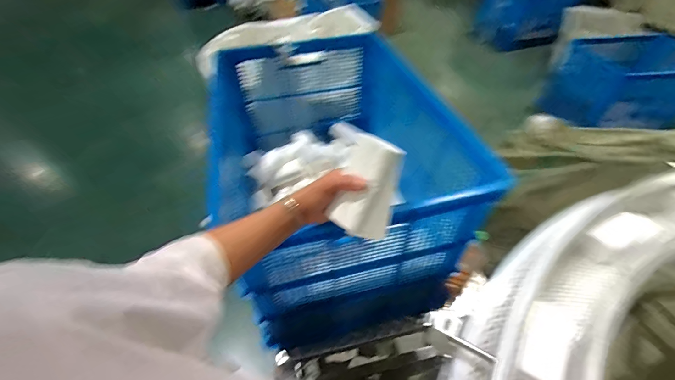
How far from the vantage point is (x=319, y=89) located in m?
1.167

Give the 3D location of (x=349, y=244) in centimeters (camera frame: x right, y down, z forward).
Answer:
(2.3, 10.5, 61.4)

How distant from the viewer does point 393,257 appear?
2.278 feet

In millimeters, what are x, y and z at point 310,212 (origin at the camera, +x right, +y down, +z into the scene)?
(-38, 31, 448)

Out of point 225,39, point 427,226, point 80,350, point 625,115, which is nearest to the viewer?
point 80,350

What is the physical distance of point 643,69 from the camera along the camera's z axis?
2015 mm

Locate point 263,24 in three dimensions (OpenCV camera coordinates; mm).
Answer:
(-446, -1000, 1914)

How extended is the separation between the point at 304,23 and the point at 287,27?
134 millimetres

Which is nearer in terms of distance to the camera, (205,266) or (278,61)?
(205,266)

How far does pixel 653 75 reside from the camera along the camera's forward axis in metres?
1.997

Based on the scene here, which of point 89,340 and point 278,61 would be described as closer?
point 89,340

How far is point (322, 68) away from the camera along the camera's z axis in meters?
1.103

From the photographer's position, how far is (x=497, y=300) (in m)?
0.590

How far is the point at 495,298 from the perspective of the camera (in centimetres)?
59.5

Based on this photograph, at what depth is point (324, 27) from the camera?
89.41 inches

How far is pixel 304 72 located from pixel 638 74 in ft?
7.536

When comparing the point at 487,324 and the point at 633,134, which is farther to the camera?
the point at 633,134

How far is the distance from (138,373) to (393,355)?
1229 millimetres

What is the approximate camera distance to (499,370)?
1.460ft

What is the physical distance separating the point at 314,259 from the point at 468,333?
0.303m

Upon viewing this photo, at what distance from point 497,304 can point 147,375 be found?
579mm

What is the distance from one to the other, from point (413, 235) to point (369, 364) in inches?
32.26

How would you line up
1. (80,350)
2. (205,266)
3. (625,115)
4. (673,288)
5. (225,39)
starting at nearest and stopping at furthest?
1. (80,350)
2. (205,266)
3. (673,288)
4. (225,39)
5. (625,115)
